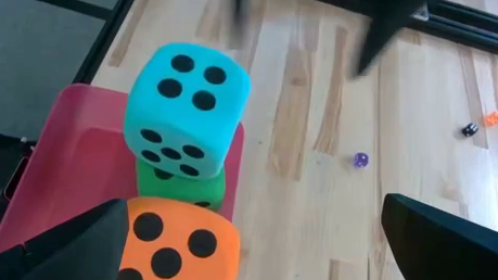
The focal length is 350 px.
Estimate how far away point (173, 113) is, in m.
0.241
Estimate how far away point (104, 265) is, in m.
0.091
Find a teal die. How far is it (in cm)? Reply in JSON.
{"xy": [183, 104], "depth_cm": 24.5}
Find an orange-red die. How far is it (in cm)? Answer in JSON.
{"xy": [166, 274], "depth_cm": 19.3}
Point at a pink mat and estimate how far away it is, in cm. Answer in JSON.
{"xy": [71, 169], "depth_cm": 37.1}
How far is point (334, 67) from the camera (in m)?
0.509
